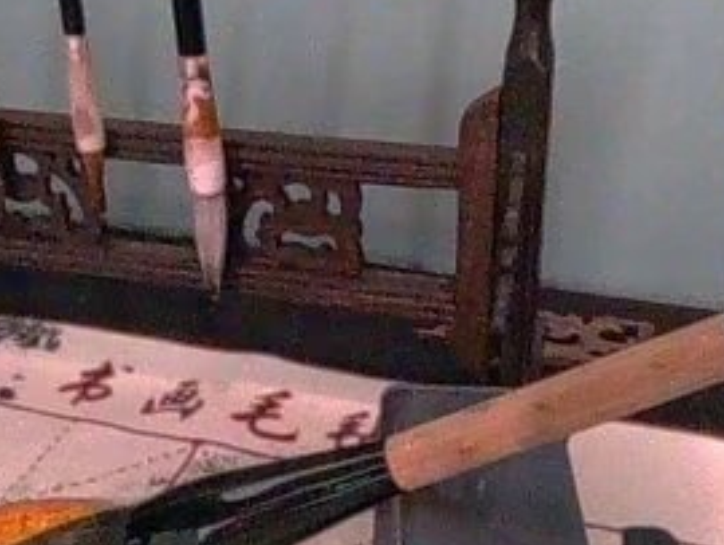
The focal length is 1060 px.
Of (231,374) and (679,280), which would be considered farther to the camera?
(679,280)

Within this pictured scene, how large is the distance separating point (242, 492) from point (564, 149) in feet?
0.78

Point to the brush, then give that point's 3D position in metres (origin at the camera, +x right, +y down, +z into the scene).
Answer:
(320, 506), at (-0.009, 0.053, 0.242)

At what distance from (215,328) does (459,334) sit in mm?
132

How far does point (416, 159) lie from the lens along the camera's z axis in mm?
319

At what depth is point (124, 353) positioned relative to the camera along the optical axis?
1.368 feet

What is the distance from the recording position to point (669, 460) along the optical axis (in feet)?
1.15

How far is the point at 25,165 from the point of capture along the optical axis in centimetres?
39.1

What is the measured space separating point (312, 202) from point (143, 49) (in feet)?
0.58

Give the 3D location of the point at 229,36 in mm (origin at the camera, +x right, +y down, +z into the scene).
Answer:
(-58, -103, 456)

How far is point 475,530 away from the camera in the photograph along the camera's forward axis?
238 mm

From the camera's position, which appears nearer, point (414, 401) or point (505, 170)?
point (414, 401)

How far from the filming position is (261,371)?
0.40 metres

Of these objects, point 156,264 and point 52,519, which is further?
point 156,264

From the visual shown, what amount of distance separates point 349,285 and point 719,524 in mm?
136

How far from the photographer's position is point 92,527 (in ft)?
0.85

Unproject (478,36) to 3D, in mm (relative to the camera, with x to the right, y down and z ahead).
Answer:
(47, -95, 419)

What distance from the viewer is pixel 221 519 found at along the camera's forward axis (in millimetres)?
241
